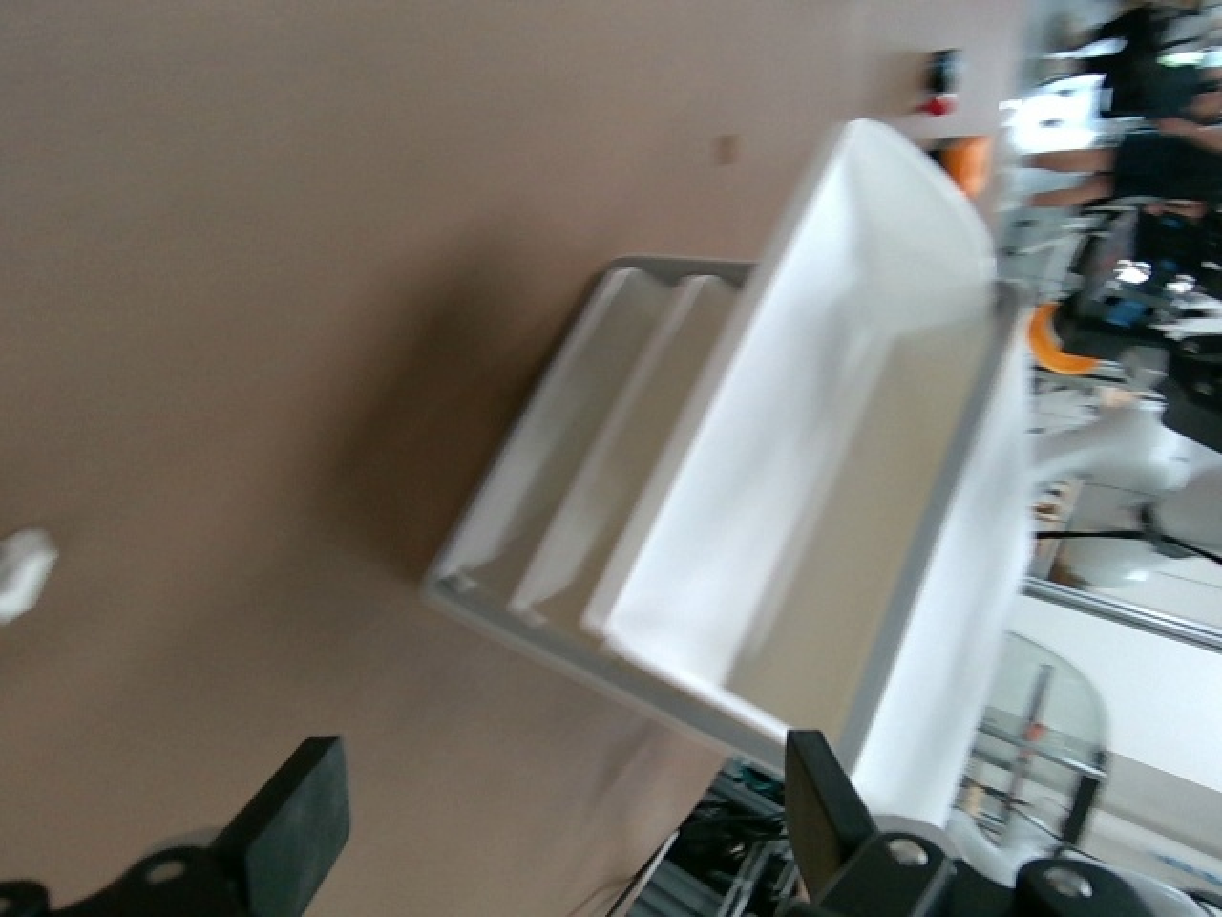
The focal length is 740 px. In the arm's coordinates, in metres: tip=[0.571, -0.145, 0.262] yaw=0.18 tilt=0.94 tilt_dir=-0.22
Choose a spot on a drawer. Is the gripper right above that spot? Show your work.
Drawer: pixel (841, 478)
Where the gripper would land: (105, 469)
Offset right in the picture ≈ 0.299 m
Offset up in the picture ≈ -0.057 m
Picture right, in the arm's axes = (cos(yaw), sin(yaw)) = (cos(0.18), sin(0.18)) = (0.984, 0.179)
Picture up, in the arm's axes = (-sin(yaw), cos(yaw)) = (-0.179, 0.984)
Move = offset right * picture right + offset up * picture up = 0.299 * (0.984, 0.179) + (-0.057) * (-0.179, 0.984) = (0.304, -0.003) m
New position = tip + move = (0.571, -0.145) + (0.304, -0.003) = (0.875, -0.148) m
Distance to move = sqrt(0.304^2 + (-0.003)^2) = 0.304 m
Lined up (within 0.02 m)? 0.304 >= 0.02, so no
